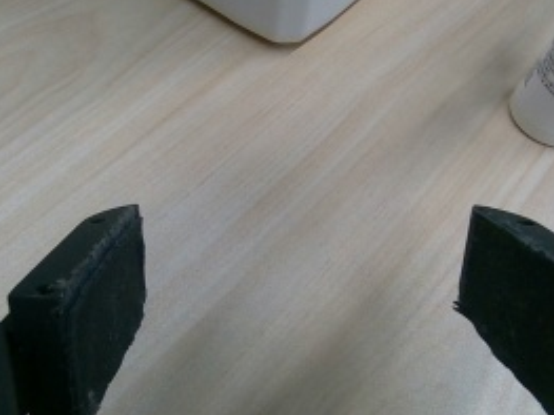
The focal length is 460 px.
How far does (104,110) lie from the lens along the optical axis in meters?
0.161

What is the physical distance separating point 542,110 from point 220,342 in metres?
0.133

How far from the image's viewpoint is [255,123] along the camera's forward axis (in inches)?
6.47

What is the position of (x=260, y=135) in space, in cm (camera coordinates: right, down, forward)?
(-0.6, -2.5, 16.2)

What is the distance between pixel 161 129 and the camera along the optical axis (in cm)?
16.0

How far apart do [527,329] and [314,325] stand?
2.56 inches

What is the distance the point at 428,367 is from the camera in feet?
0.429

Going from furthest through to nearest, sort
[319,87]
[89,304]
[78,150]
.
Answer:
[319,87], [78,150], [89,304]

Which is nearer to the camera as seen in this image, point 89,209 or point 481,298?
point 481,298

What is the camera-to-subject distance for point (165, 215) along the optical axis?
0.475 feet

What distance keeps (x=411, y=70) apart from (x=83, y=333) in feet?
0.525

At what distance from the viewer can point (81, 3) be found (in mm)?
186

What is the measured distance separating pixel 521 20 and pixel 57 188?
203 millimetres

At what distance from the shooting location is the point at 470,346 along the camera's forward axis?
13.5cm

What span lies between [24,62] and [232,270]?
115 mm

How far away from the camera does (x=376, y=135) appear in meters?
0.166

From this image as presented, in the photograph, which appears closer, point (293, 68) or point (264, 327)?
point (264, 327)

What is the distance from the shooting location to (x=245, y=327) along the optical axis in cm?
13.1

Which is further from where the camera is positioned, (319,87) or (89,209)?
(319,87)

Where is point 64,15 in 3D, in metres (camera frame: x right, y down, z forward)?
(-0.087, -0.078, 0.182)

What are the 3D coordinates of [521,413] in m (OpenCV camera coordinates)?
(0.067, 0.057, 0.128)

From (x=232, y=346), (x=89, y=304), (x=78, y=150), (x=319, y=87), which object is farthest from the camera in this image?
(x=319, y=87)

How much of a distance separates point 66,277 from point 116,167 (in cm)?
9.1
